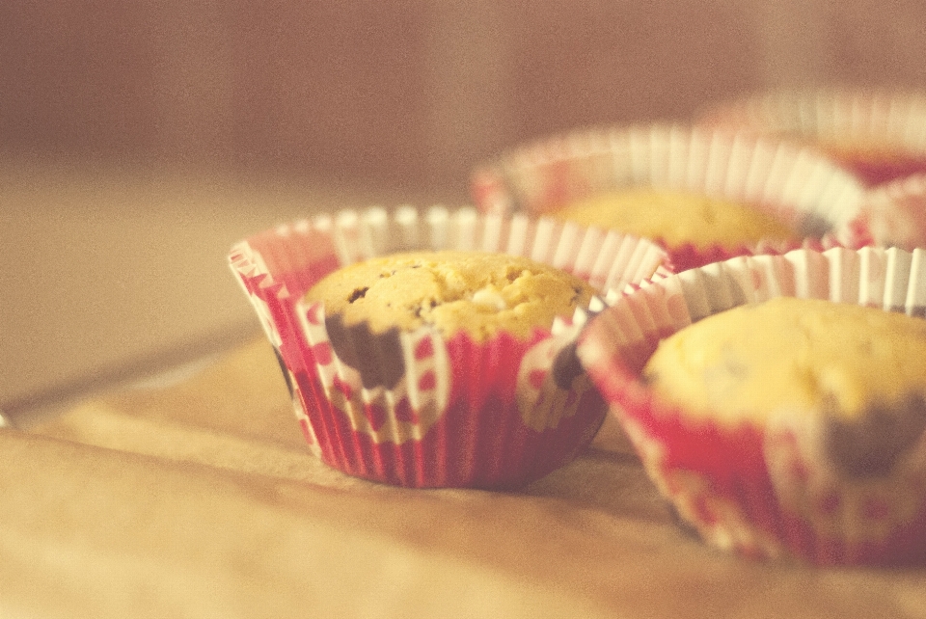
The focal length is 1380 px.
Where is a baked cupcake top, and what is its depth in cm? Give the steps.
Position in the image: (452, 294)
Edge pixels: (308, 291), (594, 291)
Size in the image = 594 − 308 = 286 px
Real size ≈ 4.5 cm
Depth = focal length × real size ÷ size in the image = 1380 × 4.5 ÷ 286 = 21.7 cm
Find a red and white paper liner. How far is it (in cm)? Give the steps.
Position in the image: (422, 369)
Edge pixels: (260, 319), (588, 381)
Size in the image = √((588 − 260)² + (381 − 319)²) = 334 px
Real size ≈ 5.1 cm
Depth = focal length × real size ÷ size in the image = 1380 × 5.1 ÷ 334 = 21.1 cm
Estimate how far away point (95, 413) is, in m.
0.240
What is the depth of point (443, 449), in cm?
20.8
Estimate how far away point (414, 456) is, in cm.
21.0
